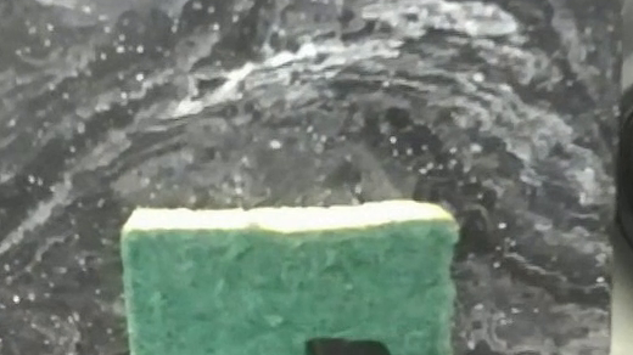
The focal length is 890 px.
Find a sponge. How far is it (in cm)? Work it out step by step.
Location: (251, 280)
Opposite edges: (129, 334), (453, 308)
Size in pixels = sqrt((453 - 129)^2 + (334 - 308)^2) = 325 px
Physical size ≈ 6.6 cm
Depth = focal length * physical size / size in pixels = 890 * 6.6 / 325 = 18.1 cm
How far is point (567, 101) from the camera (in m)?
0.188
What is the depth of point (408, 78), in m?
0.188
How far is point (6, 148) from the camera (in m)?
0.198
